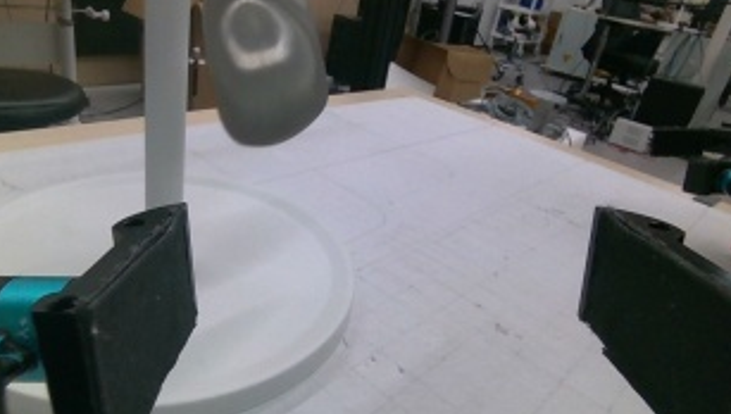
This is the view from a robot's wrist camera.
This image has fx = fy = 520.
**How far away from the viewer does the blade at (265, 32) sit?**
About 21.6 cm from the camera.

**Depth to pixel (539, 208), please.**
The camera is 45.9 cm from pixel (539, 208).

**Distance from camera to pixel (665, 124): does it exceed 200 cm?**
Yes.

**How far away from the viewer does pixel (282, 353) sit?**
I'd say 22.7 cm.

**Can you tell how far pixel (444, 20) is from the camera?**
It's roughly 381.2 cm from the lens.

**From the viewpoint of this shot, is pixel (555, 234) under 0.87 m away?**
Yes.

